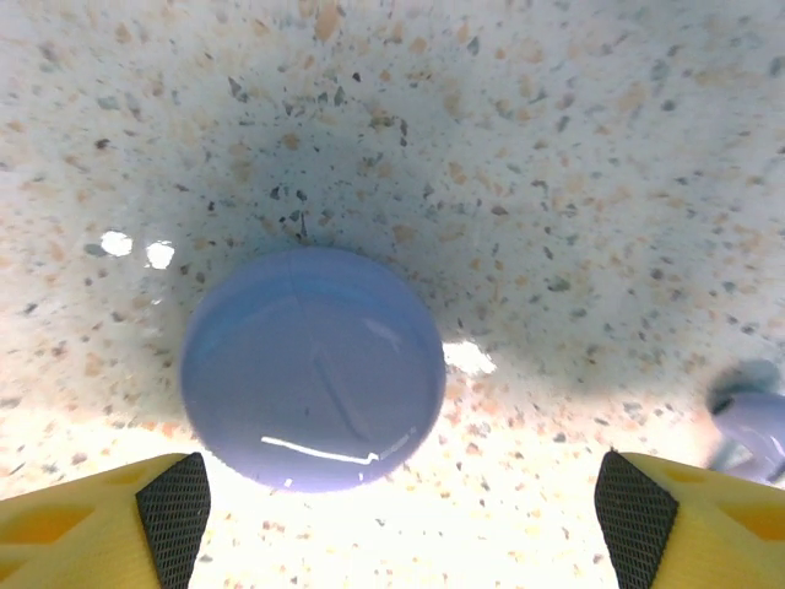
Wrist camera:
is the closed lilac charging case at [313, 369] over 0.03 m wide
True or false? true
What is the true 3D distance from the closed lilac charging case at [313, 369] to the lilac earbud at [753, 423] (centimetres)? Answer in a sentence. The straight-line distance between the closed lilac charging case at [313, 369] and the lilac earbud at [753, 423] is 9.6 cm.
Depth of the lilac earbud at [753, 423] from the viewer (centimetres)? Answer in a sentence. The lilac earbud at [753, 423] sits 10.4 cm from the camera.
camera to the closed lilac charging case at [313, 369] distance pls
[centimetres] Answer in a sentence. Measured from the camera, the closed lilac charging case at [313, 369] is 8.4 cm away.
